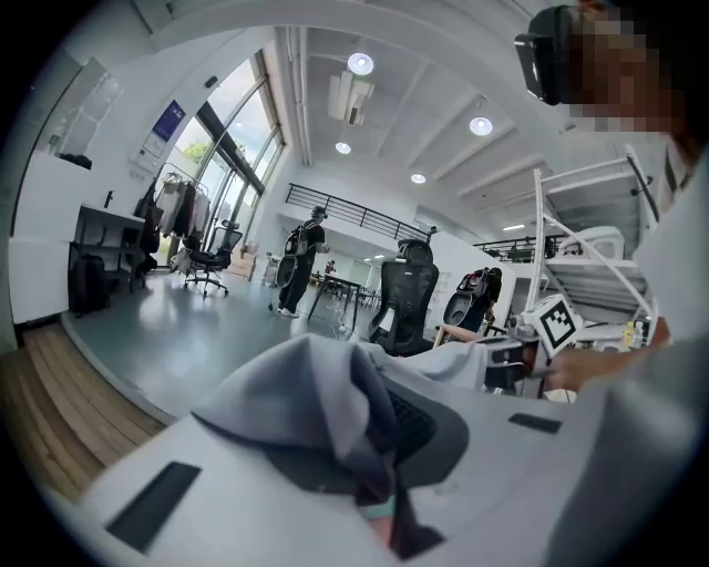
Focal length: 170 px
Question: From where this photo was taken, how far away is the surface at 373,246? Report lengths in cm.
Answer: Roughly 653.1 cm

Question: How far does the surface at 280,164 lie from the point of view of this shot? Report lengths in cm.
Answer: Roughly 447.2 cm

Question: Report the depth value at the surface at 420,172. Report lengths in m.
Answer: Roughly 5.746 m

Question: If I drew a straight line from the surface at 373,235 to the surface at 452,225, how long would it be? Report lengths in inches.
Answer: Roughly 151.0 in

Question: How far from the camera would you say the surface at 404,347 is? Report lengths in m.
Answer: Roughly 1.061 m

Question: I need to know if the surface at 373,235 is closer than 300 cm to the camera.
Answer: No

